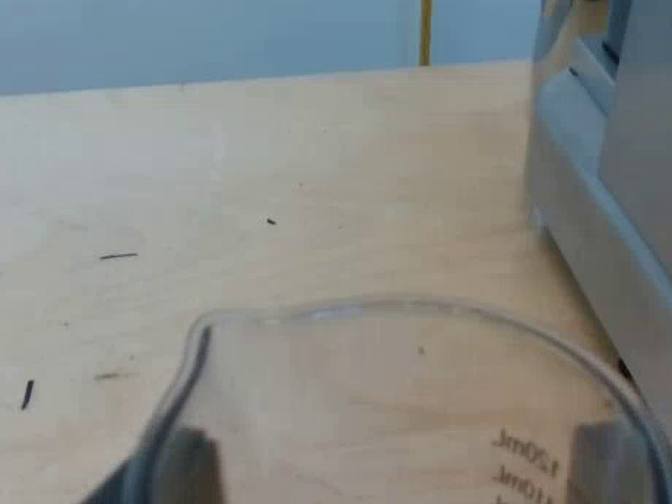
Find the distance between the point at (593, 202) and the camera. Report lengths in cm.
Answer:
It's 24.7 centimetres away.
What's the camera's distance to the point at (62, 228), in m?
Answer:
Approximately 0.329 metres.
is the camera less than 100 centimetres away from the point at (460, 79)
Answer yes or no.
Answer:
yes
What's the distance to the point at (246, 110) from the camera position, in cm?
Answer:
I'd estimate 40.3 centimetres.
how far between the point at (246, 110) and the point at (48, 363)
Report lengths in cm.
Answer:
Looks like 17.2 centimetres.
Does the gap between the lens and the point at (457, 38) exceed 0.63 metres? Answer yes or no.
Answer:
yes
